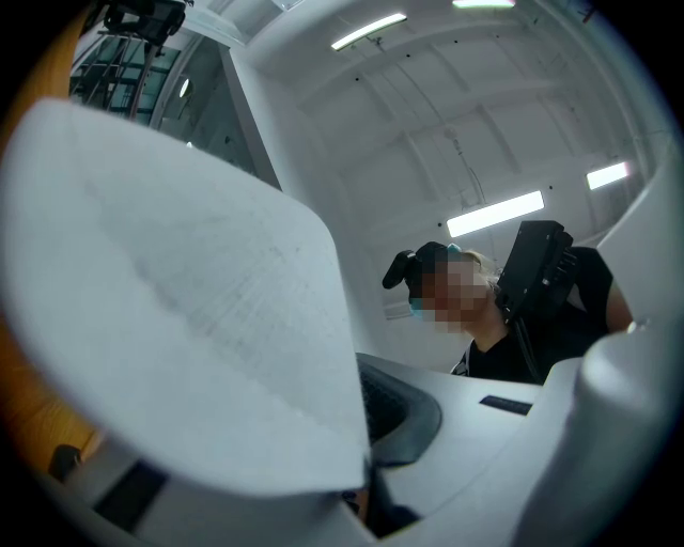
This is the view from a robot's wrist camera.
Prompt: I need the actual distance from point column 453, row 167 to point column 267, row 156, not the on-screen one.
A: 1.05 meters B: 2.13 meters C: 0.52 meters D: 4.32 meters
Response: B

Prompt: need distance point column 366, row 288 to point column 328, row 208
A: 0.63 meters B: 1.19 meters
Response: B

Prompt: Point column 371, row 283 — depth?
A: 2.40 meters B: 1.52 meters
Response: A

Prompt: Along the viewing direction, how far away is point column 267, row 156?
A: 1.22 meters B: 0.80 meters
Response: A

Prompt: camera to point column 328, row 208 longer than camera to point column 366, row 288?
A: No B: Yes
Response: A

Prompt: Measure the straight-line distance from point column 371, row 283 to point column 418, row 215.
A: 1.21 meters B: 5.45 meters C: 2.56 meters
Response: A

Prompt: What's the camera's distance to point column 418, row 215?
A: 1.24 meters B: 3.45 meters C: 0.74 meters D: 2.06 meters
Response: D

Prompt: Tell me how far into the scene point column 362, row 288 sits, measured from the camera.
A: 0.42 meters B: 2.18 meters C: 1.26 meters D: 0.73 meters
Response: B

